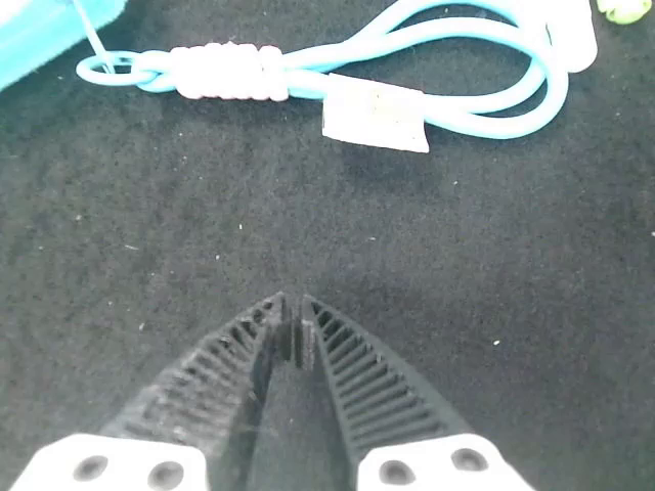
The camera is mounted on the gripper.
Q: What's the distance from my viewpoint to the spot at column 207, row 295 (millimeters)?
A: 157
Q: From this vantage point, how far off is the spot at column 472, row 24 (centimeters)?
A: 16.8
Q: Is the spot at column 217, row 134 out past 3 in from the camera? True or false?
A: True
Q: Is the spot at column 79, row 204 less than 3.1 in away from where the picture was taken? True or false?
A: False
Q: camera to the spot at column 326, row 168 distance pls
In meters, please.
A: 0.164
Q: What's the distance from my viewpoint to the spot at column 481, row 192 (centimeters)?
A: 16.2
